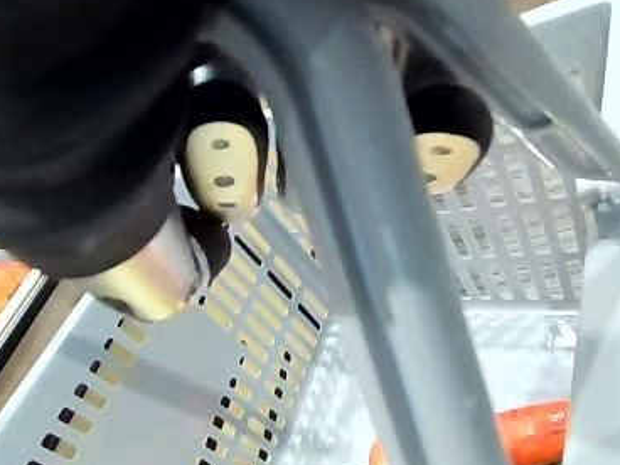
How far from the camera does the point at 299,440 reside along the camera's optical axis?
0.36 meters

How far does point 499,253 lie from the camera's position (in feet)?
1.07

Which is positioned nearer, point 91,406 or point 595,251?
point 595,251

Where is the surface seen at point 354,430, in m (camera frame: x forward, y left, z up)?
(0.352, -0.028, -0.132)

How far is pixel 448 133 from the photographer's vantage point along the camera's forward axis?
3.61 inches

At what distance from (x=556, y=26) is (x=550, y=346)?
18.6 centimetres

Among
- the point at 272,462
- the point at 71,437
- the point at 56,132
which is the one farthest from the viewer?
the point at 272,462

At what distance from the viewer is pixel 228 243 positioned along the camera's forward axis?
11.1cm

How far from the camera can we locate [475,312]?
1.181 feet

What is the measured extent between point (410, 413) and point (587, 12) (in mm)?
238

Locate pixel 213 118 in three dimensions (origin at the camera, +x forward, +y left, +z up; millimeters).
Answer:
(79, 15, 18)

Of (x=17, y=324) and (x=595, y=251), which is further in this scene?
(x=17, y=324)

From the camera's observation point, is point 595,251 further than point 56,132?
Yes

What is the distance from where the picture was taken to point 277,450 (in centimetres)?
35.9

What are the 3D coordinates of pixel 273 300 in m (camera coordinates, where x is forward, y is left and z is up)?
(0.358, 0.026, -0.048)

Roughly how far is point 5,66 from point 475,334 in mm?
327

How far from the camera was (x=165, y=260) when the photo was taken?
87 mm

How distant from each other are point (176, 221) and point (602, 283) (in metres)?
0.13

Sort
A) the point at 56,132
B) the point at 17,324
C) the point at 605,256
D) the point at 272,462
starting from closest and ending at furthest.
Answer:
the point at 56,132, the point at 605,256, the point at 272,462, the point at 17,324

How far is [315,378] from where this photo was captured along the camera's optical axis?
0.38 meters

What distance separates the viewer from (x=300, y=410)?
0.37 m

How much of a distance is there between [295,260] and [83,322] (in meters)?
0.14

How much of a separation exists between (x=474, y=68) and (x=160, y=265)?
58 mm
